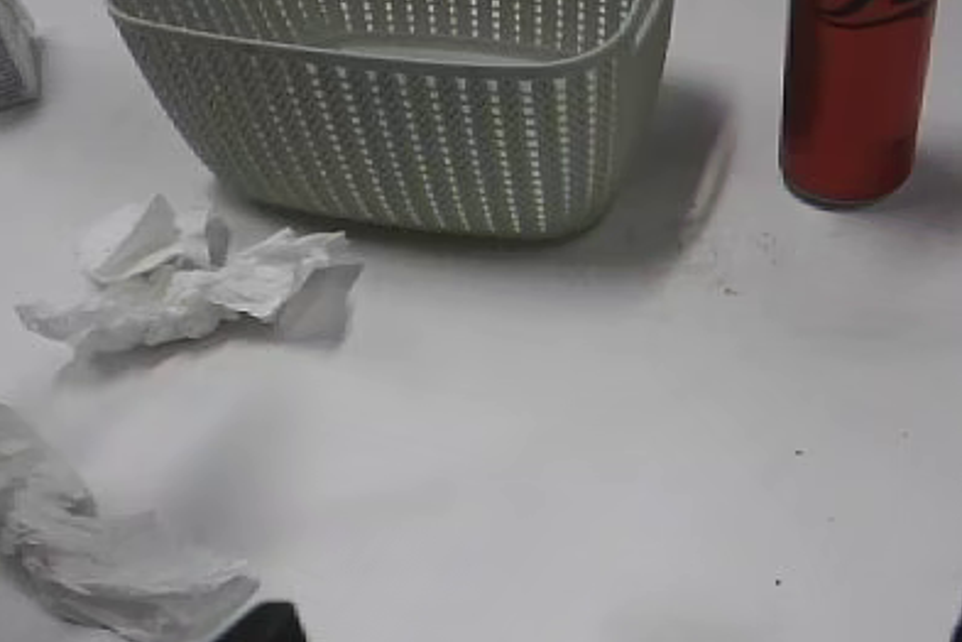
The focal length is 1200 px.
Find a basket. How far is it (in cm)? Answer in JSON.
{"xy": [424, 64], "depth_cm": 38.8}
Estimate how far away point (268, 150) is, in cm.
44.3
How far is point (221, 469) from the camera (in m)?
0.418
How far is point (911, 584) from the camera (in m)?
0.367
